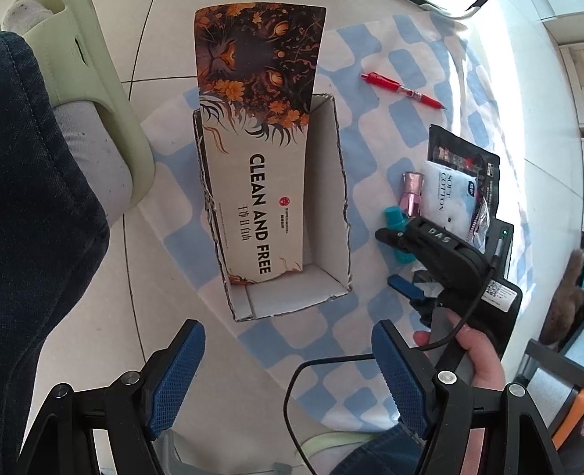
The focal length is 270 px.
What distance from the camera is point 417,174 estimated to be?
0.27 meters

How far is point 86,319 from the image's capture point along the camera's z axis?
0.27m

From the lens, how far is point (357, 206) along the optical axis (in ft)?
0.90

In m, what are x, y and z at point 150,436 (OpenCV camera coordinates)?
(-0.039, 0.055, 0.052)

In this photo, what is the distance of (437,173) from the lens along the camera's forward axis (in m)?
0.27

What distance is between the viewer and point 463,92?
0.865 feet

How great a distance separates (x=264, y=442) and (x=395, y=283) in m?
0.29

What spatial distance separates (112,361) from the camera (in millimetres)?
280

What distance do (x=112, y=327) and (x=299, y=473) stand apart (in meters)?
0.37

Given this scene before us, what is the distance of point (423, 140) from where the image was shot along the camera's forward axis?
10.60 inches

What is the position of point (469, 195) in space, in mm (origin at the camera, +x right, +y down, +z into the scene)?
(217, -54, 277)

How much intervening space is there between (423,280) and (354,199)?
127 mm

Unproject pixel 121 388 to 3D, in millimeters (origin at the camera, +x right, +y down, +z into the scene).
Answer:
(-53, 46, 62)

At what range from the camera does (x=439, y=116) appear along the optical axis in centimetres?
26.7

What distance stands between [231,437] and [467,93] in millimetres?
576

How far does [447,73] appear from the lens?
260mm

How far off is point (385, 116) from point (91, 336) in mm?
459

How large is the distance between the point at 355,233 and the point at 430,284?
115 millimetres
